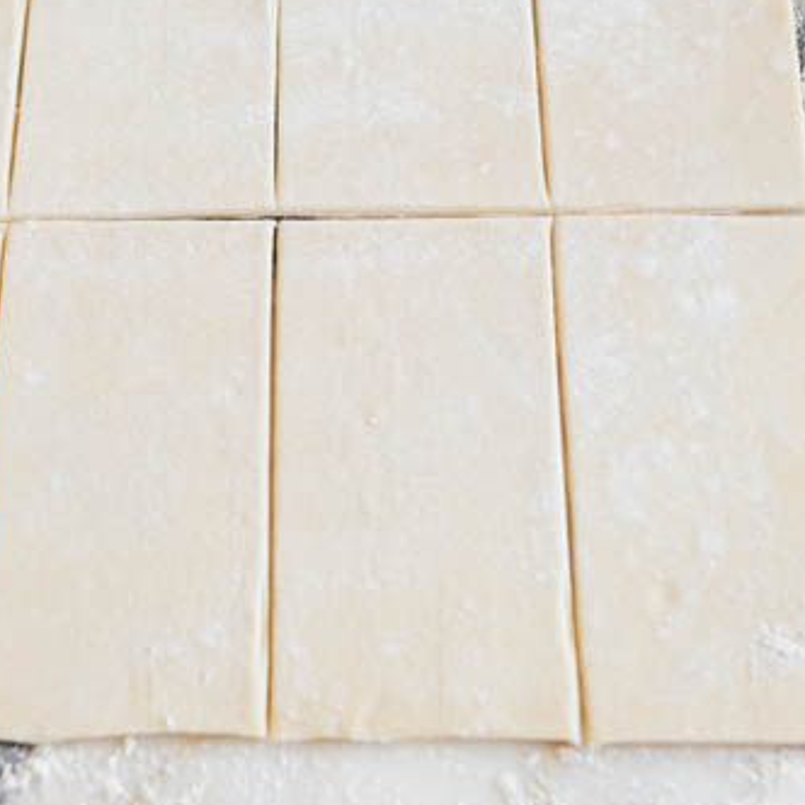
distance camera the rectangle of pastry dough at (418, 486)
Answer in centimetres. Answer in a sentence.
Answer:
The rectangle of pastry dough at (418, 486) appears at a camera distance of 53.0 centimetres.
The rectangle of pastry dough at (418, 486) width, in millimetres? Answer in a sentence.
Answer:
To fit around the rectangle of pastry dough at (418, 486), the fingers should spread 58 millimetres.
